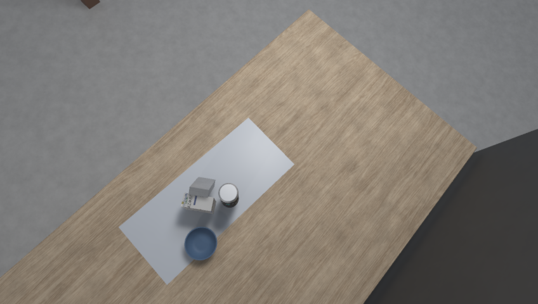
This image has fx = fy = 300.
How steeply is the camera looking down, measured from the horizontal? about 73°
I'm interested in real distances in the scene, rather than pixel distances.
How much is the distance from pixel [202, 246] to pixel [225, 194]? about 20 centimeters
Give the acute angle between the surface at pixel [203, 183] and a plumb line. about 25°
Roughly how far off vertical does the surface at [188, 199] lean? about 90°
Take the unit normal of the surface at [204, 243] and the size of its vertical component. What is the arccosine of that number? about 0°
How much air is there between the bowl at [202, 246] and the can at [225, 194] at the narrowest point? about 8 centimeters
